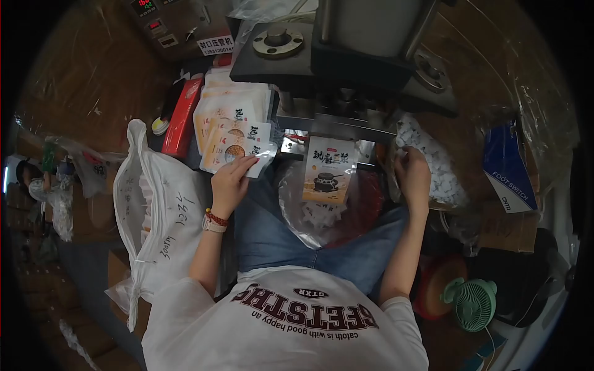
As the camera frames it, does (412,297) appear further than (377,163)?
Yes

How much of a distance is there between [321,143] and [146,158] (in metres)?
0.386

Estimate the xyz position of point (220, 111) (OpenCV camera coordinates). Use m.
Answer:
(-0.180, -0.192, 0.405)

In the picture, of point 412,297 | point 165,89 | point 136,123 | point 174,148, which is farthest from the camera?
point 412,297

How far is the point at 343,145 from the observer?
369 millimetres

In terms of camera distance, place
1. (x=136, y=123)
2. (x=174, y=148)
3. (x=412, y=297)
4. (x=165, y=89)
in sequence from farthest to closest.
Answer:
(x=412, y=297) → (x=165, y=89) → (x=174, y=148) → (x=136, y=123)

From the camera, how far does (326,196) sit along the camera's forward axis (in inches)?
16.60

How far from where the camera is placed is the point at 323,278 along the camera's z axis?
34.8cm

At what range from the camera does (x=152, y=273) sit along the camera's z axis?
345mm

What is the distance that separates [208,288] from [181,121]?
1.344 feet

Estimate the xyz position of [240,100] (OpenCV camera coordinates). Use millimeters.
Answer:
(-130, -217, 401)

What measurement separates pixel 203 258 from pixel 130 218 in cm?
33.9

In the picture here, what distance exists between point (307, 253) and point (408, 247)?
11.60 inches

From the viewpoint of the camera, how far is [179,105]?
399mm

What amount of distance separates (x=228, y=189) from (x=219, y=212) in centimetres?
5.5

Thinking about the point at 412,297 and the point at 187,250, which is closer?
the point at 187,250

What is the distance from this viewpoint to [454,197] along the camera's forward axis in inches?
12.98

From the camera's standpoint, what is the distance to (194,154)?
428 mm

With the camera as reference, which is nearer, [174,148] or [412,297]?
[174,148]

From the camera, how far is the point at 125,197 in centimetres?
38.5

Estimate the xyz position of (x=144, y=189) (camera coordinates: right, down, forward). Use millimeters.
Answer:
(-389, -5, 381)

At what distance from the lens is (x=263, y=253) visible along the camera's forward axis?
1.606 ft

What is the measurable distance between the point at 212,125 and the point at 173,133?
4.28 inches
